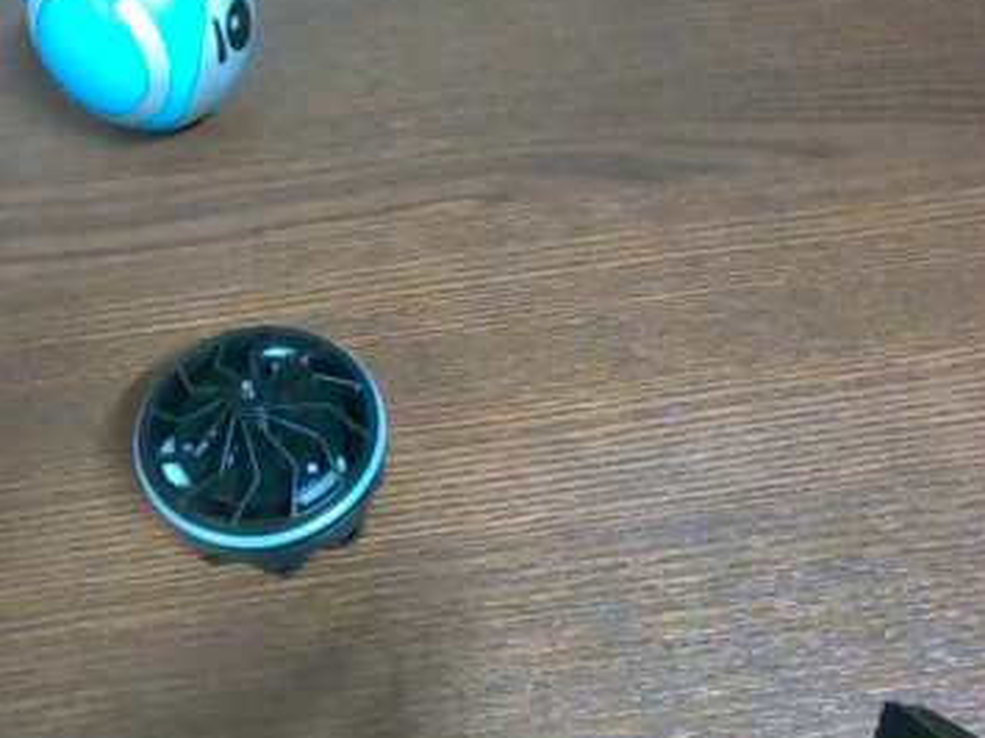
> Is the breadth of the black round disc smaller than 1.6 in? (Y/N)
N.
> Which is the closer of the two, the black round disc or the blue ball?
The black round disc.
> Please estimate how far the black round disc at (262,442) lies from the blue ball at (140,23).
About 4.5 in.
